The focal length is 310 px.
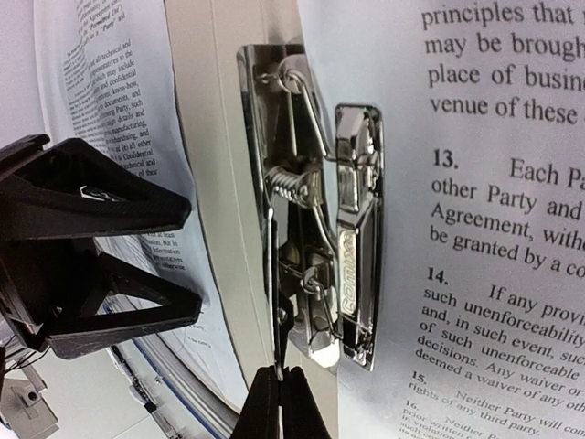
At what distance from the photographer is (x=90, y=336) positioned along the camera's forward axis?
0.396ft

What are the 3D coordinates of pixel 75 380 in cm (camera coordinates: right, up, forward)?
(-92.2, -69.9, 103.9)

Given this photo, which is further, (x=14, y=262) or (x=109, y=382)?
(x=109, y=382)

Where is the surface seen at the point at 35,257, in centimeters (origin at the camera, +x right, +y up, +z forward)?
(-11.8, -1.8, 11.5)

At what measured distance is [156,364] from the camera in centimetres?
28.8

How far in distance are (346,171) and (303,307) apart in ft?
0.14

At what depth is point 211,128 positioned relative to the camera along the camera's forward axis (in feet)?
0.29

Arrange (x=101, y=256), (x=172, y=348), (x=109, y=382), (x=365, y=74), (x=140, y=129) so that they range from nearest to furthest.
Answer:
1. (x=365, y=74)
2. (x=140, y=129)
3. (x=101, y=256)
4. (x=172, y=348)
5. (x=109, y=382)

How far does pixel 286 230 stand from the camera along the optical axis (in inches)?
3.02

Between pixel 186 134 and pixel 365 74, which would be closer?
pixel 365 74

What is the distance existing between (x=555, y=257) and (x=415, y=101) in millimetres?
36

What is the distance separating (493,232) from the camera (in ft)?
0.15

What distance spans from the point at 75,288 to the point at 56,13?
0.26 m

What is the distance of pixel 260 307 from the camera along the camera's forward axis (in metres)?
0.11

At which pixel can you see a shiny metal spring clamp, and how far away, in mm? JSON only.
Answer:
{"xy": [320, 228], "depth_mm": 71}

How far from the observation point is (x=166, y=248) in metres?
0.15

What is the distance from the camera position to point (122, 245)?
8.66 inches

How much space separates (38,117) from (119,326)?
55.6 cm
